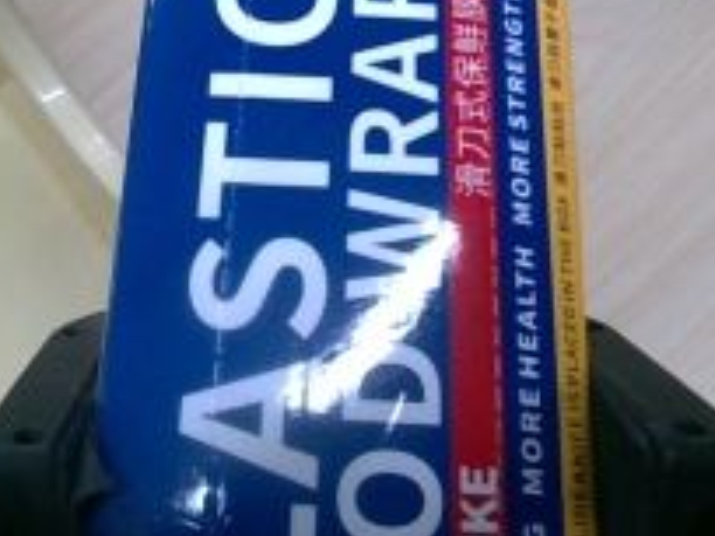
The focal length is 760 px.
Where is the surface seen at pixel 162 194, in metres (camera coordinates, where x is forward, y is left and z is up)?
(0.085, 0.022, 0.008)

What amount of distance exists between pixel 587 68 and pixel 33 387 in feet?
1.158

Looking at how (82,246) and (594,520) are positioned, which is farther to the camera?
(82,246)

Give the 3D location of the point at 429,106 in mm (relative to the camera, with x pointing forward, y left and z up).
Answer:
(94, -8, 19)

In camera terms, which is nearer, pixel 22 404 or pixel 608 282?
pixel 22 404

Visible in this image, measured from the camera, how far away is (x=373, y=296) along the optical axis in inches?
3.35

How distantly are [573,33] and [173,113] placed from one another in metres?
0.334

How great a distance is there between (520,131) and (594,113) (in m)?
0.305

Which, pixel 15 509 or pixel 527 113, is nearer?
pixel 15 509

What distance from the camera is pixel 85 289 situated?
1.055ft

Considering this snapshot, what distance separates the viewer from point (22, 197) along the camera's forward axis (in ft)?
1.055

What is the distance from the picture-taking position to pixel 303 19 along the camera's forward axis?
0.096 metres

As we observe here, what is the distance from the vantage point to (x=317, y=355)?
0.082 meters

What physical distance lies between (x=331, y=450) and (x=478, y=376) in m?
0.018

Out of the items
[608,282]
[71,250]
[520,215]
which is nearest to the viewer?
[520,215]

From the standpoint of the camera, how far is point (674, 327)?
36.9cm

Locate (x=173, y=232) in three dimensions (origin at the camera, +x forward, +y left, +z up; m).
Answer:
(0.084, 0.021, 0.004)

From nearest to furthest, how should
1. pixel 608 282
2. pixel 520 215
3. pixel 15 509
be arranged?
pixel 15 509
pixel 520 215
pixel 608 282

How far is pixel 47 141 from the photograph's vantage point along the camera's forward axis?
0.328m

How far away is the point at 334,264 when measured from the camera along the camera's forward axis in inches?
3.37

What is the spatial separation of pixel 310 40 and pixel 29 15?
29.9cm

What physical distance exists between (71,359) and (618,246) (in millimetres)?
324

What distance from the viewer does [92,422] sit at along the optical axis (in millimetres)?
78
